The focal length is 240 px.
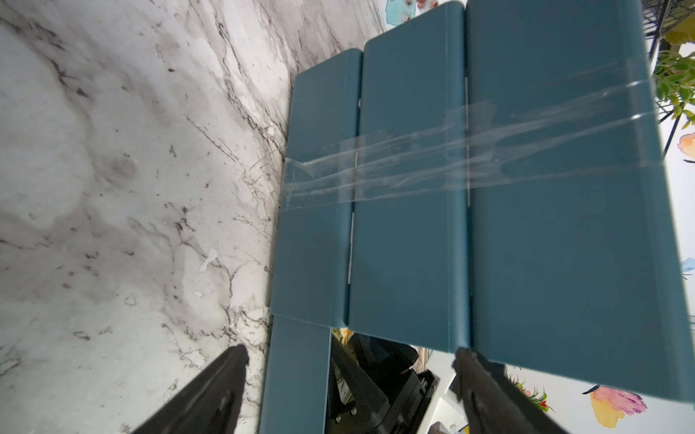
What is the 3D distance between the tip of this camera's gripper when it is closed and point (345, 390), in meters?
0.13

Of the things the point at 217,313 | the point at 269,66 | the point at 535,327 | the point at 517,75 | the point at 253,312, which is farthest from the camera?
the point at 269,66

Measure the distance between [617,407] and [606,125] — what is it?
2.998 feet

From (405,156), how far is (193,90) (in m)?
0.14

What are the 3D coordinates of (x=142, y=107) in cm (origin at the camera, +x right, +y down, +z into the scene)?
(-11.6, -5.9, 13.5)

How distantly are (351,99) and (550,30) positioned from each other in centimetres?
11.8

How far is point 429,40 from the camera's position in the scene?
0.16 m

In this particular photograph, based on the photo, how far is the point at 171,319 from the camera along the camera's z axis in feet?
0.47

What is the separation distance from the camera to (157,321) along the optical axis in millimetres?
137

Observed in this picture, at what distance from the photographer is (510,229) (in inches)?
4.62

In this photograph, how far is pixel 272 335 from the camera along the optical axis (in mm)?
193

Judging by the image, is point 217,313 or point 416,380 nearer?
point 217,313

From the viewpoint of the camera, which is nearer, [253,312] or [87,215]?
[87,215]

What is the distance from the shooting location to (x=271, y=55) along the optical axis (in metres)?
0.22

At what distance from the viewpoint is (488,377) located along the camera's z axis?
0.07 metres

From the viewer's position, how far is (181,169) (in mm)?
150

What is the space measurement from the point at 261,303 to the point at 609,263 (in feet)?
0.68

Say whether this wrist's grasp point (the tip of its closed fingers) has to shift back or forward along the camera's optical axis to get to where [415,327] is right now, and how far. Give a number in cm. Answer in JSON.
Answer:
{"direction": "forward", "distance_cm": 3.7}

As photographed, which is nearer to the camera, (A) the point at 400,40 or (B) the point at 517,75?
(B) the point at 517,75

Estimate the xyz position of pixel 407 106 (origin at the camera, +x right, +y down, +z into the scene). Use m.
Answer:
(0.037, -0.069, 0.157)

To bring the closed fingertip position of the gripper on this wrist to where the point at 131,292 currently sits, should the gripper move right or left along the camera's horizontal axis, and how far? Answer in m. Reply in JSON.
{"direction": "left", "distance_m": 0.115}

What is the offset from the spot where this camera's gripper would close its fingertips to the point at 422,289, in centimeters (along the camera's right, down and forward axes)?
(3.9, -1.6, 3.7)

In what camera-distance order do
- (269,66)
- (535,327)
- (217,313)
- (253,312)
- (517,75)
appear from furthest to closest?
(269,66)
(253,312)
(217,313)
(517,75)
(535,327)

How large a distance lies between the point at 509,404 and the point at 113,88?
0.21 metres

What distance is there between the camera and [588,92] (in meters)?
0.11

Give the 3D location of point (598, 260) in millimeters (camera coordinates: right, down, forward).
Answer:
(102, 15, 99)

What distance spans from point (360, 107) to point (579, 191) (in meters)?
0.14
